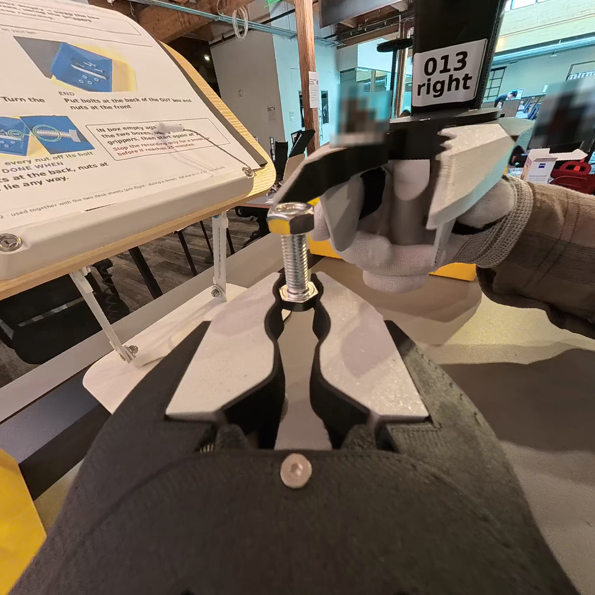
distance camera the hex nut at (291, 219)
Measure in centimeters. Digits only. 8.6
is the silver bolt at (294, 257) more distant from the lens than the spot at pixel (417, 159) Nope
So how far away from us is the white stand at (133, 231) in this picture, in centimeters? Digits only. 19.0
What depth does the camera see the spot at pixel (559, 33) at, in centimeters? Digits only. 450.5
How far off is the spot at pixel (69, 479) from whoever took this picture, in centimeters? Digits only. 20.2
How much distance separates the camera from the spot at pixel (127, 237), in centimeters? Digits only. 19.1
What depth would a depth sensor at the camera report for the spot at pixel (457, 179), in centimeters? Digits only. 7.8
Is the spot at pixel (131, 262) or the spot at pixel (1, 122) the nearer one? spot at pixel (1, 122)
